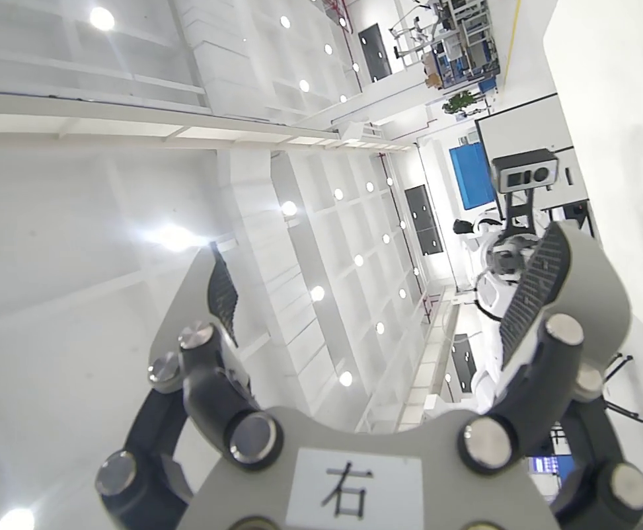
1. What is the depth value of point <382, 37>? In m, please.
5.752m
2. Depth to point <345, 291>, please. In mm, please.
5026mm
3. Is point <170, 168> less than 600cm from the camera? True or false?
true
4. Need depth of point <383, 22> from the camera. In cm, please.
562.3cm
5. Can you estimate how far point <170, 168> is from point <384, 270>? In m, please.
3.987m
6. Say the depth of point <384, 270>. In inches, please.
232.9in
